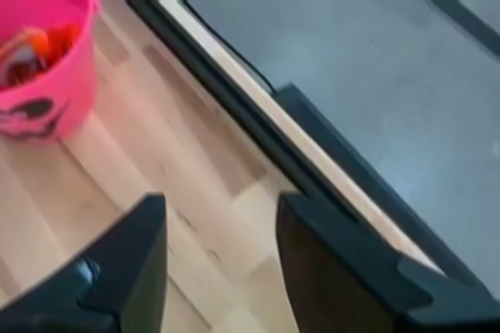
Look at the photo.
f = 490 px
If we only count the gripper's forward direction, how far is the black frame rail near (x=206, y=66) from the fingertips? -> Roughly 34.9 cm
